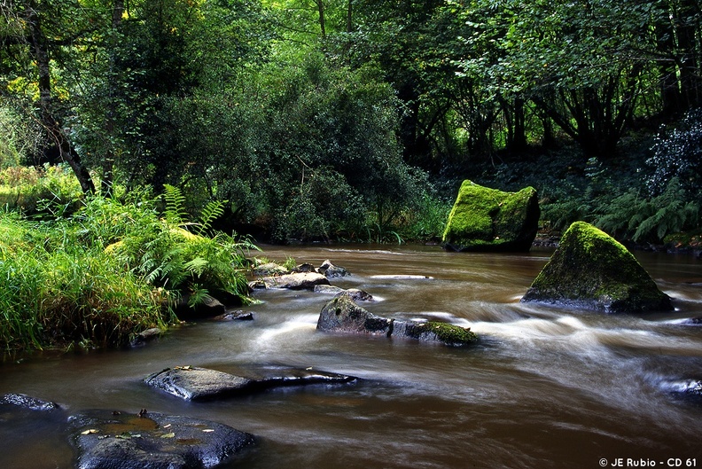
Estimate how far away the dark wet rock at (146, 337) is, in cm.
527.0
